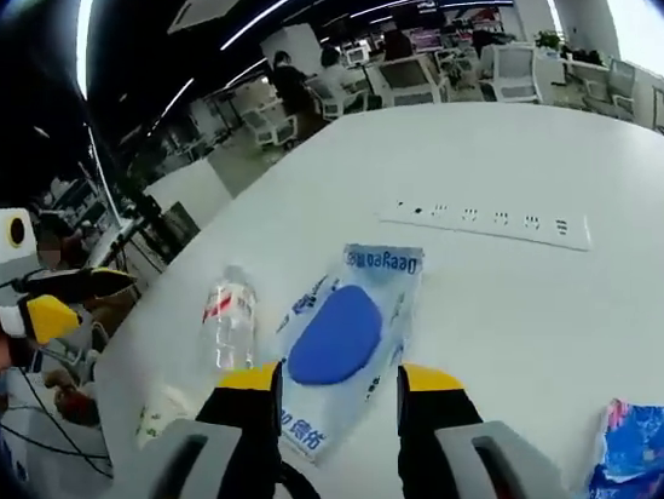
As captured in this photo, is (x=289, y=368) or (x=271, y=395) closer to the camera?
(x=271, y=395)

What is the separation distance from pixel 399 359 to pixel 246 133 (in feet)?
17.902

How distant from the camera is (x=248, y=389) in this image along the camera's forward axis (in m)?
0.079

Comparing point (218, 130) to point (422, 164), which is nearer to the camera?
point (422, 164)

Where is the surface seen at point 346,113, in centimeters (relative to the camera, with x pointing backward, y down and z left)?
(-248.8, -147.9, -15.5)

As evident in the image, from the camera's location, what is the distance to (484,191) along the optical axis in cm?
30.7

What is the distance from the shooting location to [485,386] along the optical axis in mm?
149

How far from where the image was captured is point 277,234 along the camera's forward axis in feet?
1.394

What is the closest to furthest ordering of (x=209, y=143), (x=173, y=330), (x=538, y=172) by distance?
1. (x=538, y=172)
2. (x=173, y=330)
3. (x=209, y=143)

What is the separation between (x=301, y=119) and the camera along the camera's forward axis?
9.269 ft

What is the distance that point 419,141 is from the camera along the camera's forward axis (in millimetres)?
498

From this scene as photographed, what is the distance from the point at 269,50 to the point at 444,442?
5699 millimetres

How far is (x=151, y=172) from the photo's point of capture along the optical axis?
12.953ft

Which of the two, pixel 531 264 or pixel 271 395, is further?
pixel 531 264

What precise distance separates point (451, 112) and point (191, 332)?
795mm

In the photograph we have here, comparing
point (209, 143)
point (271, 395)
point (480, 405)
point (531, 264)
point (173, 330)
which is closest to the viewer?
point (271, 395)

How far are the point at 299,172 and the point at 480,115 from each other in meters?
0.498

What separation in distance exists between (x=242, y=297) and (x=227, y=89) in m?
5.686

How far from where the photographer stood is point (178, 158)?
4.307 meters

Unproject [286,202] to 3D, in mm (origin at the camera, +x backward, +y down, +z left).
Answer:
(-506, -95, 93)

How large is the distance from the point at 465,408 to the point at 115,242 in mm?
607

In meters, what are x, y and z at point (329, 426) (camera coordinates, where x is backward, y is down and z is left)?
(-0.164, 0.138, 0.002)

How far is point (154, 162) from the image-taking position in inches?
155.46
